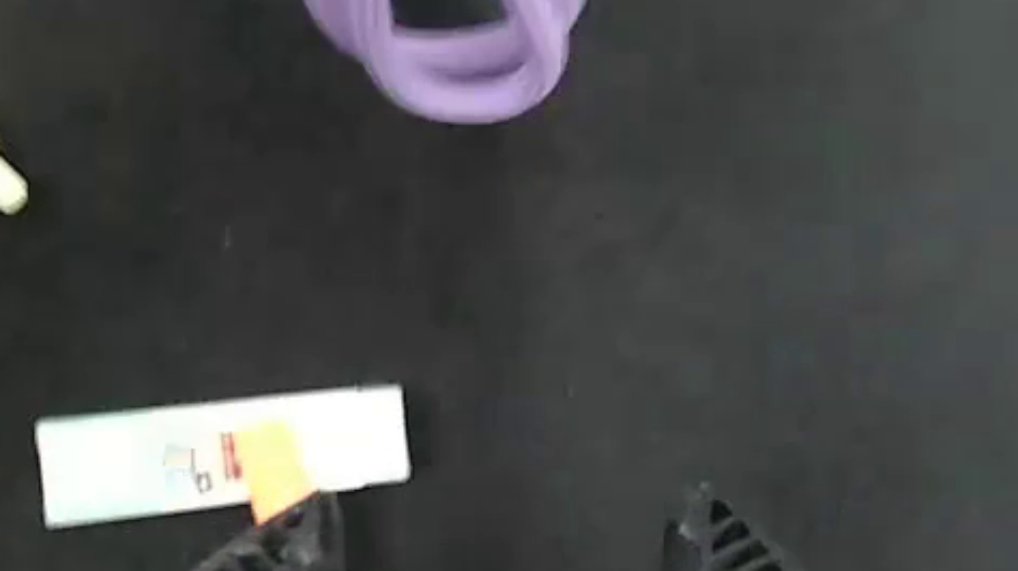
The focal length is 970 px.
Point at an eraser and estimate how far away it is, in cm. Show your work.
Position in the image: (222, 456)
Endpoints: (40, 474), (408, 436)
Apparent size = √((408 − 40)² + (474 − 436)²) = 370 px
True size ≈ 6.2 cm
Depth = focal length × true size / apparent size = 970 × 6.2 / 370 = 16.3 cm
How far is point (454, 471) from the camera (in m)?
0.18
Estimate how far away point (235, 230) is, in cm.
17.8
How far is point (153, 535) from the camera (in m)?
0.17
